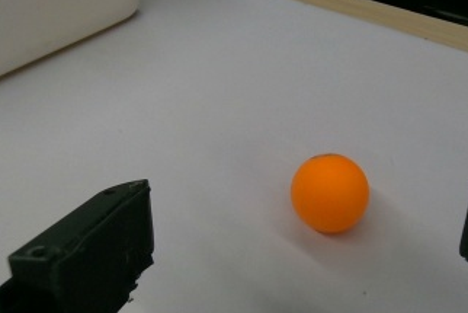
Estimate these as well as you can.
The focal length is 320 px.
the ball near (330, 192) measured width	1.5 inches
